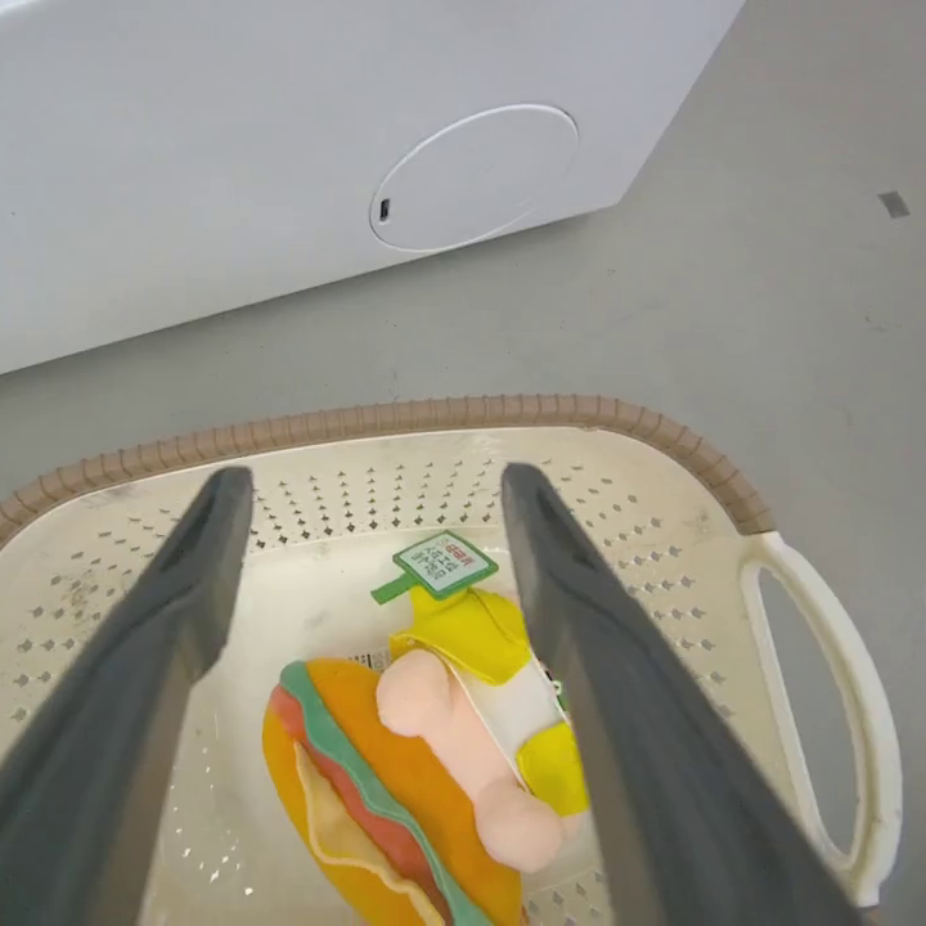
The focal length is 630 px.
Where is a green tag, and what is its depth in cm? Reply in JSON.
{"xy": [444, 563], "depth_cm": 31.9}
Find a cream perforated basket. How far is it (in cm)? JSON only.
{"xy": [376, 473], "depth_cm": 26.1}
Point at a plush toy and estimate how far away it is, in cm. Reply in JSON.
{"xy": [467, 689], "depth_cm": 27.2}
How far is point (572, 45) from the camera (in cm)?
25.2
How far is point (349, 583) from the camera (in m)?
0.357
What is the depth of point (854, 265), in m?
0.423
